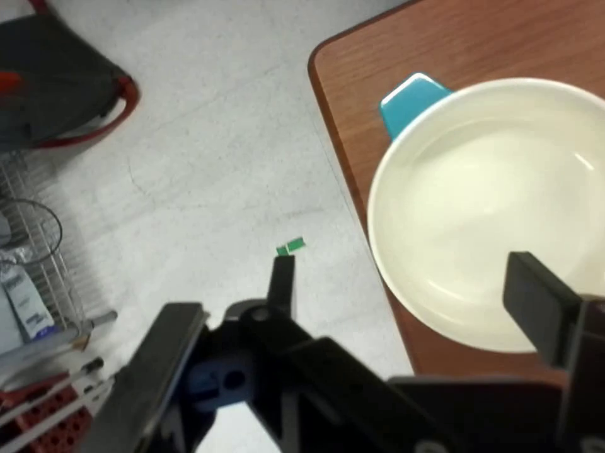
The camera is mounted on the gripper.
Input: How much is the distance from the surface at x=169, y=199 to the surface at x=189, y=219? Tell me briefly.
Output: Around 2.7 inches.
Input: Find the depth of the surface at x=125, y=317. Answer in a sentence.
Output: That's 46.8 inches.
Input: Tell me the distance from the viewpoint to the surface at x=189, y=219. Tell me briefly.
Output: About 43.7 inches.
